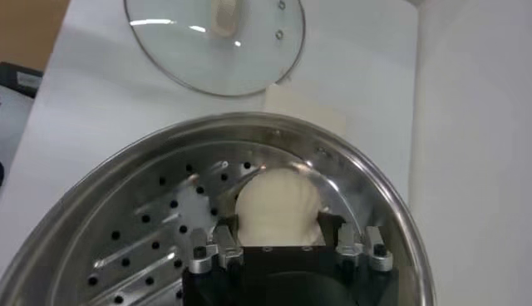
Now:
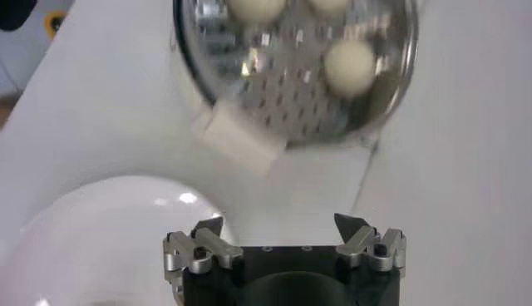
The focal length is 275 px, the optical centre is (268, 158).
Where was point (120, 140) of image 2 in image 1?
out of view
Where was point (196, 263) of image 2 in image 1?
on the gripper
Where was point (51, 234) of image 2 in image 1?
out of view
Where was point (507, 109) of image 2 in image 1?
out of view
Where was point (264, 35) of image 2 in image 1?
out of view
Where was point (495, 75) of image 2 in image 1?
out of view
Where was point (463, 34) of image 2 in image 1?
[481, 137]
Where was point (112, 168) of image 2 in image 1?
out of view
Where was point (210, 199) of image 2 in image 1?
out of view
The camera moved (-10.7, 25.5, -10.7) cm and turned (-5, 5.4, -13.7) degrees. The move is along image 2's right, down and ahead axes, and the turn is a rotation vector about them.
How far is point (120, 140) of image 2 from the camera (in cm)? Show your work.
Same point in image 1: out of view, so can't triangulate
Estimated depth ≈ 40.4 cm
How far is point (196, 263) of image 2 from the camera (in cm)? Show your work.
Same point in image 1: it moves with the camera, so can't triangulate
Estimated depth ≈ 14.3 cm
